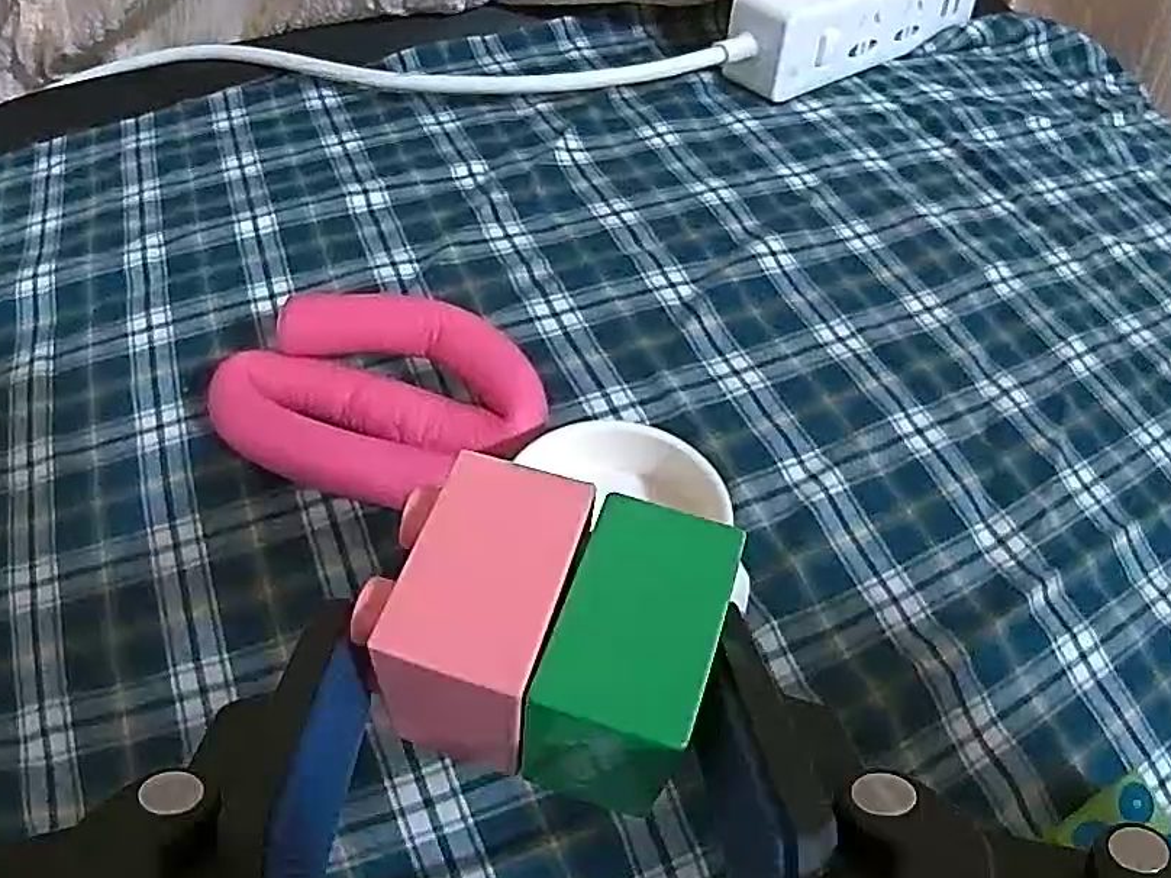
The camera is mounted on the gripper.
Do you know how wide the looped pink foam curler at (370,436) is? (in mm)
Looks like 51 millimeters.
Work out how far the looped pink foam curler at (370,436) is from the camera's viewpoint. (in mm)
Estimated at 204 millimeters.
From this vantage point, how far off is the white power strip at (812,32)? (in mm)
It's 336 millimeters away.
